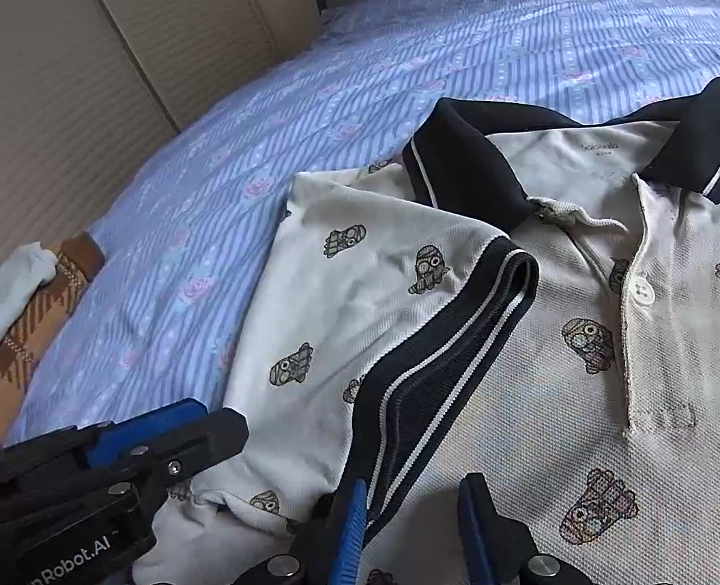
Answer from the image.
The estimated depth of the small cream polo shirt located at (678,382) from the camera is 3.6 inches.
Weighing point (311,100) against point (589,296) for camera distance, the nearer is point (589,296).
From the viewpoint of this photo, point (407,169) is 8.2 inches away.
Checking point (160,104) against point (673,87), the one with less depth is point (673,87).
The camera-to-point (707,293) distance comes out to 4.1 inches.
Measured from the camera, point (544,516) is 3.4 inches away.
